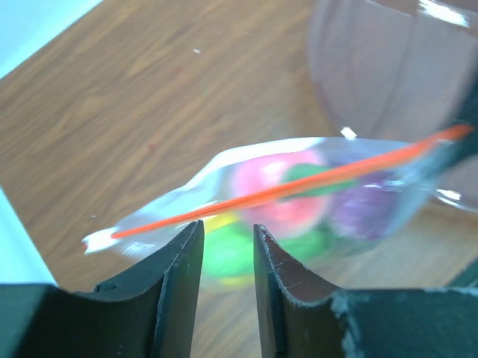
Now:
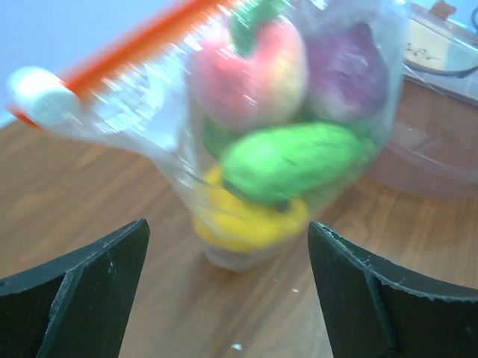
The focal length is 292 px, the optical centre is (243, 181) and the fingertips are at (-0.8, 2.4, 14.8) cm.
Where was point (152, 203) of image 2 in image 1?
[181, 122]
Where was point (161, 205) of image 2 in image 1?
[188, 127]
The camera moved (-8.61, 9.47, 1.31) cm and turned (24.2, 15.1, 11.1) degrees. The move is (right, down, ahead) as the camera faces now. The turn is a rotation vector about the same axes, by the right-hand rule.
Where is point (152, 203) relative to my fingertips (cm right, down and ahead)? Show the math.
Match in image 1: (181, 122)
Lens distortion: small
Corrected for the turn = (181, 122) rotated by (-24.2, -15.1, -11.1) degrees = (92, 271)
Parallax in y = 271 − 203 = 68 px
Pixels from centre = 271 − 181 = 90 px
Depth = (focal length × move down − pixels from centre × move ahead) ÷ parallax = (292 × 9.47 − 90 × 1.31) ÷ 68 = (2765.24 − 117.9) ÷ 68 = 2647.34 ÷ 68 = 38.9 cm
Right of the camera = (x − centre x) × depth ÷ focal length = (152 − 243) × 38.9 ÷ 292 = -12.1 cm
Down from the camera = (y − centre y) × depth ÷ focal length = (203 − 181) × 38.9 ÷ 292 = 2.9 cm
From the fingertips = (right, down, depth) − fingertips = (-12.1, 2.9, 38.9) − (-0.8, 2.4, 14.8) = (-11.3, 0.5, 24.1) cm
Between the fingers? no
